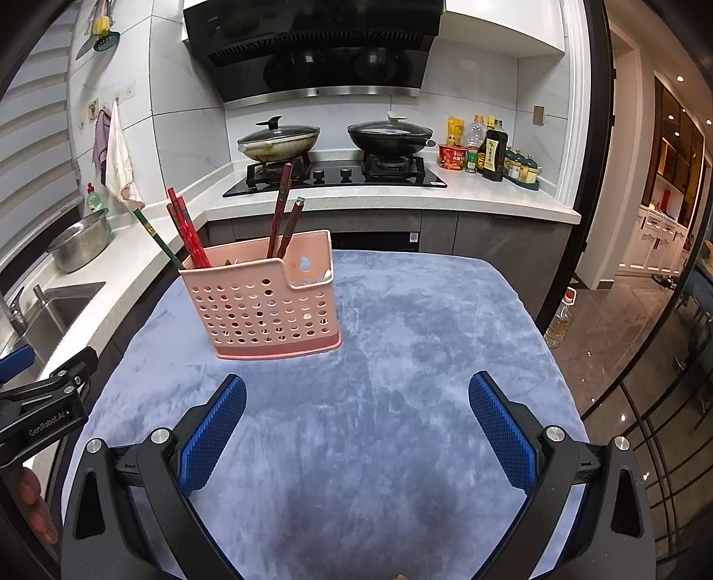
Question: Distance of the blue-grey cloth at (401, 357) from camera < 20 cm? (yes/no)
Answer: no

Question: between the pink perforated utensil holder at (267, 304) and the spot at (264, 449) which is further from camera
Answer: the pink perforated utensil holder at (267, 304)

Question: How far is the spot at (487, 415) from me, looking through this camera? A rough figure will do.
Answer: 9 cm

Question: I'd like the distance from the camera to the spot at (568, 184). A rough figure will do.
Answer: 77 cm

Question: Which sits closer to the camera, the spot at (331, 158) or the spot at (240, 364), in this frame?
Answer: the spot at (240, 364)

